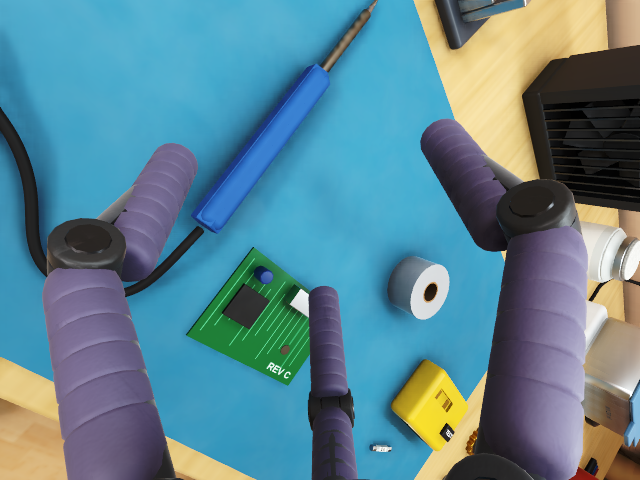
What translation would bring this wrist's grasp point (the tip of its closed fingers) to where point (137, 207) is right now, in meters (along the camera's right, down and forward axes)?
(-0.042, 0.000, -0.043)

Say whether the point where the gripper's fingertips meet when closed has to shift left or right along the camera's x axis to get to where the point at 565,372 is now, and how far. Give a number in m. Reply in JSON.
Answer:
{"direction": "right", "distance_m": 0.039}

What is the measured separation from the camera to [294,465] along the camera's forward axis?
0.315 m

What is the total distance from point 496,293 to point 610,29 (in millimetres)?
371

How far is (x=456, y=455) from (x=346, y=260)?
0.386 m

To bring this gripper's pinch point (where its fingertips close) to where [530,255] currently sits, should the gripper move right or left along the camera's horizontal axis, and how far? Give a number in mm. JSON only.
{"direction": "right", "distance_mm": 41}

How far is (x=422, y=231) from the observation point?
337mm

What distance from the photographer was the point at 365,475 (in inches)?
14.97

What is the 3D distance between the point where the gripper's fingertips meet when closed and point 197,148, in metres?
0.112

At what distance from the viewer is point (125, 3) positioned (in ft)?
0.563

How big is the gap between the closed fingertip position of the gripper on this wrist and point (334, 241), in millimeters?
151

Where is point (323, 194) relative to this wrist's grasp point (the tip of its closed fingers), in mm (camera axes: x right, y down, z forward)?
(4, -25, 133)

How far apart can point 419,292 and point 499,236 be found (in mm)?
239

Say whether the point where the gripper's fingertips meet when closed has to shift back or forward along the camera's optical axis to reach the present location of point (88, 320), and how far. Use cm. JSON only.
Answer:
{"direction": "back", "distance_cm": 6.6}

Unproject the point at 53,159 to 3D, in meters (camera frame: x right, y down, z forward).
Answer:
(-0.127, -0.038, 0.170)

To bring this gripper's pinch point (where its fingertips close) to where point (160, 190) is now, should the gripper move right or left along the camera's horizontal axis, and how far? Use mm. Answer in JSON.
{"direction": "left", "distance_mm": 40}

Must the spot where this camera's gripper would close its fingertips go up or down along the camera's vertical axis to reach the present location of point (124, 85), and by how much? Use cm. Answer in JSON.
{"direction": "up", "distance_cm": 6.9}

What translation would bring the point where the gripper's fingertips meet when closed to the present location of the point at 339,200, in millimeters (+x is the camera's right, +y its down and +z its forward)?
(17, -22, 143)

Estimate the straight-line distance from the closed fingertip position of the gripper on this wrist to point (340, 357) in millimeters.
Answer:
55

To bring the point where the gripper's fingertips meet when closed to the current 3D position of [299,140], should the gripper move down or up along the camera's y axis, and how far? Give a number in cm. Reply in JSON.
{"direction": "up", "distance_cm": 5.9}
